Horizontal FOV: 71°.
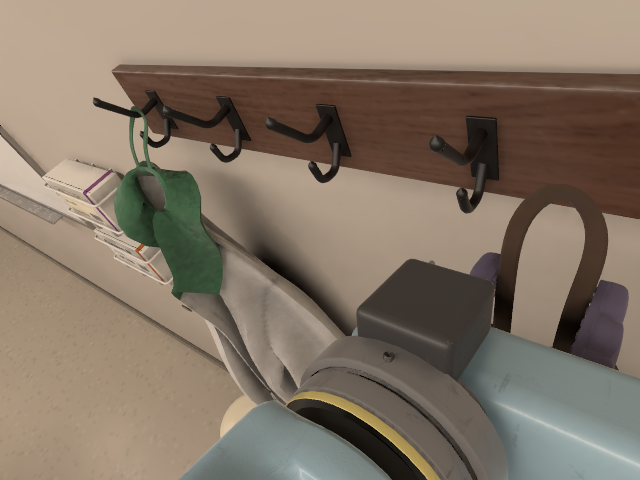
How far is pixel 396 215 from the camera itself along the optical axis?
49.1 centimetres

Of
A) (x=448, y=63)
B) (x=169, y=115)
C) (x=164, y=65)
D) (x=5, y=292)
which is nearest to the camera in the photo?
(x=448, y=63)

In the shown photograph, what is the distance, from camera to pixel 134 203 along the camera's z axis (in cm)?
60.0

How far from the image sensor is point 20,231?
10.679ft

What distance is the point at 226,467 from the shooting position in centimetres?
10.8

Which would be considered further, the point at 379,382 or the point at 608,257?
the point at 608,257

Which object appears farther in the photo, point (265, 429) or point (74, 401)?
point (74, 401)

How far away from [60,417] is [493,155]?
2803 mm

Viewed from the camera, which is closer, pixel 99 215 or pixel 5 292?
pixel 99 215

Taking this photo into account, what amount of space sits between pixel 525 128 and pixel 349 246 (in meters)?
0.329

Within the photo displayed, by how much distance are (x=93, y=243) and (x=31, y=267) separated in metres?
2.253

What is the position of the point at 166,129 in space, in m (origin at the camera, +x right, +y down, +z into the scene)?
(-0.202, -0.145, 0.586)

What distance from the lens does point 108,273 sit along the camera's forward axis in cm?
220.5

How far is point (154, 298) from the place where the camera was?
1950 millimetres

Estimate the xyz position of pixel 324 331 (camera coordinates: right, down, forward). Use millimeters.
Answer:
(7, 152, 738)

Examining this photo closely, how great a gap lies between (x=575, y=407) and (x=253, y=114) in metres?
0.416

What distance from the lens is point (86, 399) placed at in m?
2.459

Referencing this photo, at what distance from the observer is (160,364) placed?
2462mm

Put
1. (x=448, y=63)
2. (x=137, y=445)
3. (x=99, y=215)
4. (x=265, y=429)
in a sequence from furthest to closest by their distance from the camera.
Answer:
(x=137, y=445)
(x=99, y=215)
(x=448, y=63)
(x=265, y=429)

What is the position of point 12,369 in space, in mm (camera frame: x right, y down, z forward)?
(-1941, 818, 2814)

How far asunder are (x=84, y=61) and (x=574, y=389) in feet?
2.396

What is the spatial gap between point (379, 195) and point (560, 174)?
199mm

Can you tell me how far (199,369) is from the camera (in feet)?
7.728
